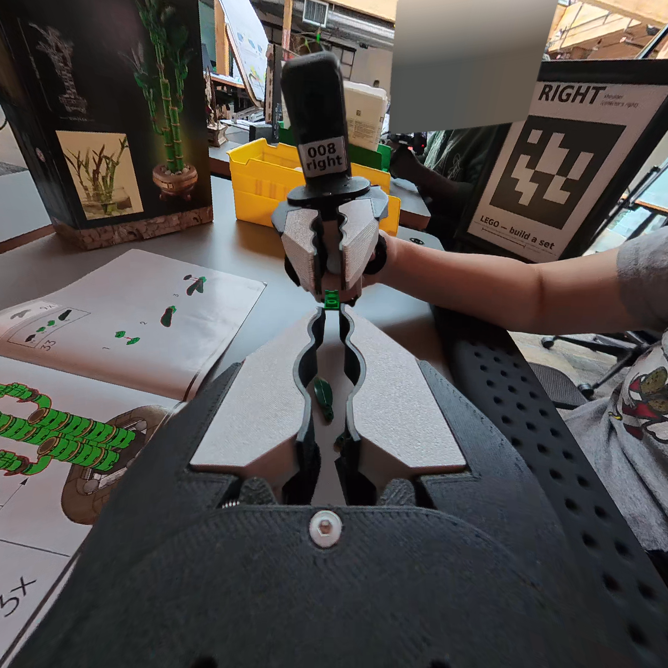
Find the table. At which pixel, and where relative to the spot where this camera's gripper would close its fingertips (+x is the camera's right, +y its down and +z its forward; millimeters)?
(231,242), offset (-156, -126, 278)

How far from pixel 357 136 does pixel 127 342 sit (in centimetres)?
70.1

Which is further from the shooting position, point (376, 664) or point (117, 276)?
point (117, 276)

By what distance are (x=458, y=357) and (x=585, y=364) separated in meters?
2.057

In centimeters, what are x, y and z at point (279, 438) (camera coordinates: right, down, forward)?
(-1.4, 2.6, 7.0)

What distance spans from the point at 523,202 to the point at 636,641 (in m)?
0.608

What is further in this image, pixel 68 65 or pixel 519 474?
pixel 68 65

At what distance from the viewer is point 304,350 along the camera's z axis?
0.332ft

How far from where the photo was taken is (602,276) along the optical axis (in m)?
0.329

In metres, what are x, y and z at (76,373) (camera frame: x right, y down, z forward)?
(-0.198, 0.030, 0.215)

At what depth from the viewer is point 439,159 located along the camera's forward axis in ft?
3.398

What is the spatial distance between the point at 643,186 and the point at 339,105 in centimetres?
263.4

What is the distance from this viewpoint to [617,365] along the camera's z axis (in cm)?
153.9

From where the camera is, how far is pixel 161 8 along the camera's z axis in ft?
0.954

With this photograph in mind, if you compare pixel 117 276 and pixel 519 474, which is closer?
pixel 519 474

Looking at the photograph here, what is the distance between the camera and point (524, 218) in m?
0.546

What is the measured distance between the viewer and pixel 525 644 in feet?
0.126

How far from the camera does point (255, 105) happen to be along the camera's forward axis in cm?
104.0
